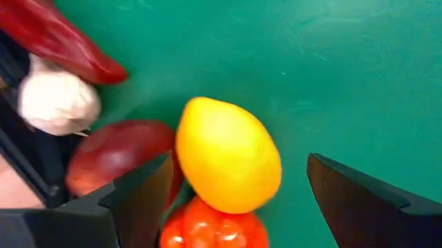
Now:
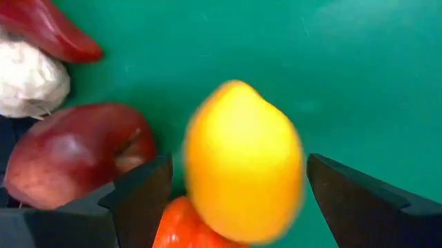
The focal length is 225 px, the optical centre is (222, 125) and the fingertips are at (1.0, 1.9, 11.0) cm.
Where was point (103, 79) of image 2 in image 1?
[129, 96]
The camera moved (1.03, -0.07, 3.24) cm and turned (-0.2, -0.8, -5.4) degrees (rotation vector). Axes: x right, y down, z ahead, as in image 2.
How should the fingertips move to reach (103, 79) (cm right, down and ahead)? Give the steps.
Match in image 1: (129, 96)
Lens distortion: small
Without the rotation = (129, 96) rotated by (0.2, 0.8, 5.4) degrees = (136, 87)
Parallax in x = 136 - 103 = 33 px
Pixels from centre = 136 - 222 = -86 px
Depth = (focal length · move right - pixels from centre · move ahead) / parallax = (225 · 1.03 - (-86) · 3.24) / 33 = (231.75 - (-278.64)) / 33 = 510.39 / 33 = 15.5 cm
Right of the camera = (x - centre x) · depth / focal length = (103 - 222) · 15.5 / 225 = -8.2 cm
Down from the camera = (y - centre y) · depth / focal length = (79 - 125) · 15.5 / 225 = -3.2 cm
From the fingertips = (right, down, depth) - fingertips = (-8.2, -3.2, 15.5) - (1.0, 1.9, 11.0) = (-9.2, -5.1, 4.5) cm
Between the fingers? no
